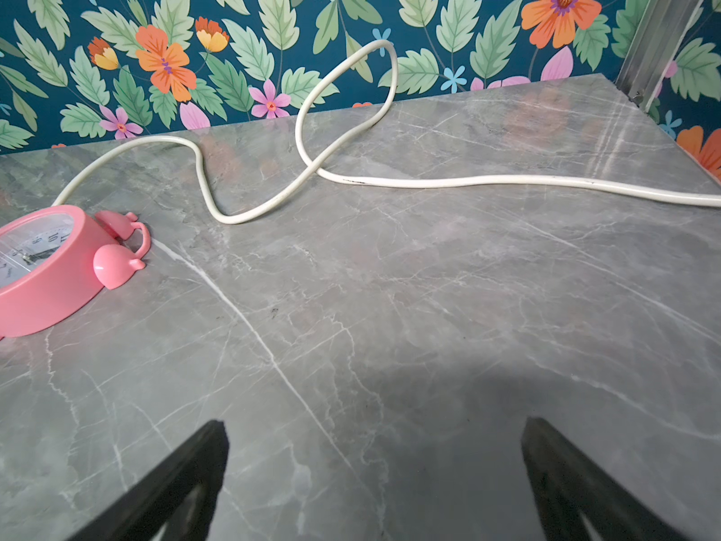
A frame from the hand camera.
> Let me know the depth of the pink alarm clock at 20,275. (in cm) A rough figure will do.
Approx. 24 cm
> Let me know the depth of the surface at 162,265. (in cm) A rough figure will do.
Approx. 27 cm
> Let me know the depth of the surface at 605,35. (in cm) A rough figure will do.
Approx. 32 cm
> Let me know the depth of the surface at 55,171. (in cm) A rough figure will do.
Approx. 43 cm
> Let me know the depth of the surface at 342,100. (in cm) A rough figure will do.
Approx. 40 cm
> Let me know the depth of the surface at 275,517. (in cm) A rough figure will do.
Approx. 15 cm
